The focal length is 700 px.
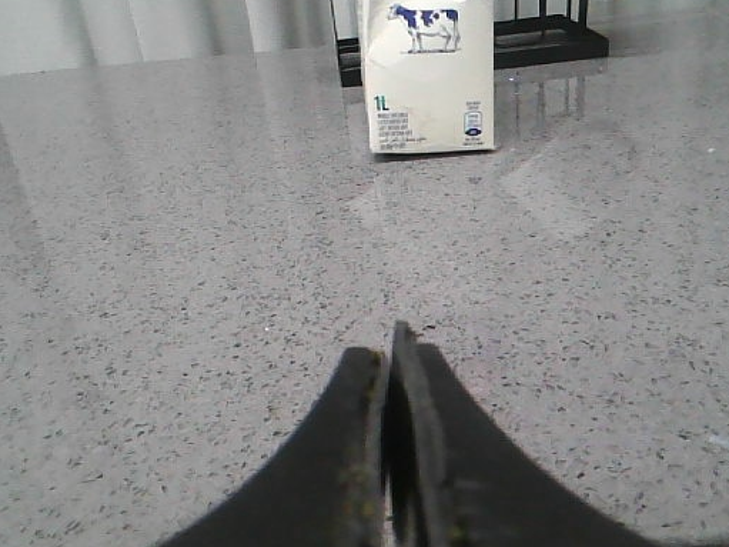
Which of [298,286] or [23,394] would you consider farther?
[298,286]

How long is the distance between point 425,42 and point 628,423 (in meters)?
0.247

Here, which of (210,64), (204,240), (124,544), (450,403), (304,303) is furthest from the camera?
(210,64)

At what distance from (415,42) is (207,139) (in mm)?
186

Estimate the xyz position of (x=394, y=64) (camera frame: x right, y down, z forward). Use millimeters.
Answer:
(17, -118, 389)

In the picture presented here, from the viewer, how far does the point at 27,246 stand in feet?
1.214

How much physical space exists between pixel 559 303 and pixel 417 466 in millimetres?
196

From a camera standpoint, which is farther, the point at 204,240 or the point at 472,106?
the point at 472,106

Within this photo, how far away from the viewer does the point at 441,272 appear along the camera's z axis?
0.299m

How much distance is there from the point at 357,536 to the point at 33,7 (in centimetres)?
80.8

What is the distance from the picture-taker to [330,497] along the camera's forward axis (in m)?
0.073

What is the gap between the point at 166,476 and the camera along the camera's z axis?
0.701 ft

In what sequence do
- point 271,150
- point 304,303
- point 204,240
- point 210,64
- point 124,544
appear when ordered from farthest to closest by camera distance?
point 210,64
point 271,150
point 204,240
point 304,303
point 124,544

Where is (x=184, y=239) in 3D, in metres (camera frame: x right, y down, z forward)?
(-0.091, -0.017, 0.356)

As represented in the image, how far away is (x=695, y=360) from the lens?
230mm

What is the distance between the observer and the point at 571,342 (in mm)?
246

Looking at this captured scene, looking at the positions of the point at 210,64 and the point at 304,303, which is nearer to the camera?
the point at 304,303

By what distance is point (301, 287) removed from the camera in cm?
30.0

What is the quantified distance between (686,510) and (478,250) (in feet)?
0.497

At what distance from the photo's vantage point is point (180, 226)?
37.1cm

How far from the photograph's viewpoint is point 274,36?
745 millimetres

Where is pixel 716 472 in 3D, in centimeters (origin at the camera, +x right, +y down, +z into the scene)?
(9.5, 5.3, 19.0)

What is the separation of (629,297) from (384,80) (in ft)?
0.646
